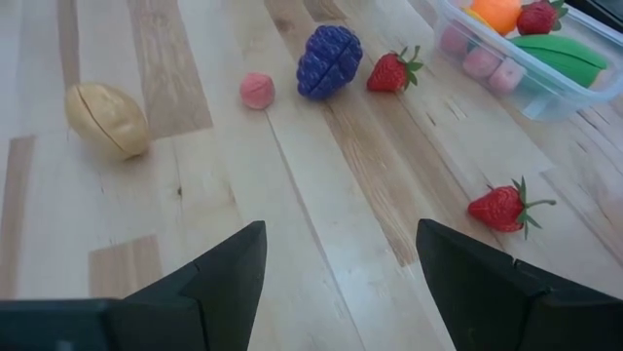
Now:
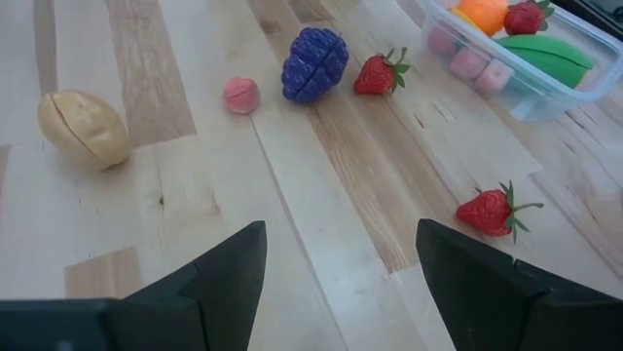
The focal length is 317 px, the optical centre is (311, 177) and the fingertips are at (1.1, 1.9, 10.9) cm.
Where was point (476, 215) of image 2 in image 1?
[487, 211]
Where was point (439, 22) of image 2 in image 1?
[452, 22]
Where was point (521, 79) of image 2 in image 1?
[534, 78]
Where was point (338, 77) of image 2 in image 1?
[352, 74]
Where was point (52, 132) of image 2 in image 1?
[78, 122]
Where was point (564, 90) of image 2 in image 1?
[577, 89]
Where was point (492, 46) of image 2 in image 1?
[505, 45]
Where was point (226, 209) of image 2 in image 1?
[241, 201]
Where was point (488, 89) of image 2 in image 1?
[500, 88]
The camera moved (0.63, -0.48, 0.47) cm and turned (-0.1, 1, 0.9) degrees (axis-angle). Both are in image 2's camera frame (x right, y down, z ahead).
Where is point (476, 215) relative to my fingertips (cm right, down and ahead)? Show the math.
Match in image 1: (487, 211)
Lens distortion: small
Without the rotation = (487, 211) rotated by (0.1, -1, -0.9) degrees = (480, 207)
Disparity in y = 207 - 215 = -8 px, too small to triangulate
Depth by eye ≈ 21.8 cm
Right of the camera = (x - centre x) · depth / focal length = (476 - 311) · 21.8 / 317 = 11.3 cm
Down from the camera = (y - centre y) · depth / focal length = (215 - 177) · 21.8 / 317 = 2.6 cm
Offset = (right, down, depth) - fingertips = (11.3, 2.6, 21.8) - (1.1, 1.9, 10.9) = (10.2, 0.7, 10.9) cm
Between the fingers? no
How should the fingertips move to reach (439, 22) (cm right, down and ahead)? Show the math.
Match in image 1: (452, 22)
Lens distortion: small
Without the rotation = (452, 22) rotated by (0.1, -1, -0.9) degrees = (443, 20)
Disparity in x = 443 - 439 = 4 px, too small to triangulate
Depth by eye ≈ 29.4 cm
Right of the camera ≈ 12.0 cm
Down from the camera ≈ -14.5 cm
Offset = (right, down, depth) - fingertips = (12.0, -14.5, 29.4) - (1.1, 1.9, 10.9) = (10.9, -16.4, 18.5) cm
Between the fingers? no
